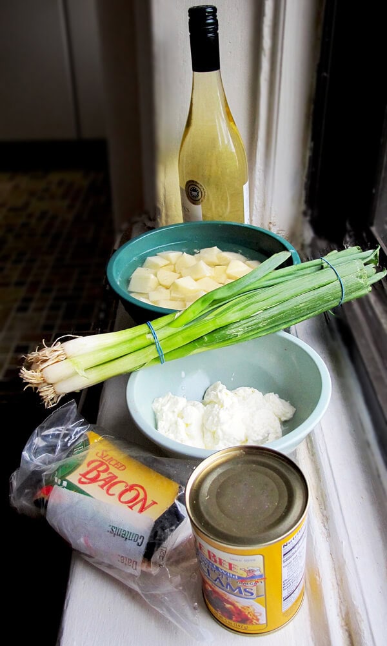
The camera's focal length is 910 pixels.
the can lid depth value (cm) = 59.4
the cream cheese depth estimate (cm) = 71.9
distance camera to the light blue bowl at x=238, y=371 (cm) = 80.1
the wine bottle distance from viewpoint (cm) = 87.2
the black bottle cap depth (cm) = 78.5
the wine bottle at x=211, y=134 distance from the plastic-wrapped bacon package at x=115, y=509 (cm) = 38.8
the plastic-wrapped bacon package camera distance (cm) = 65.9
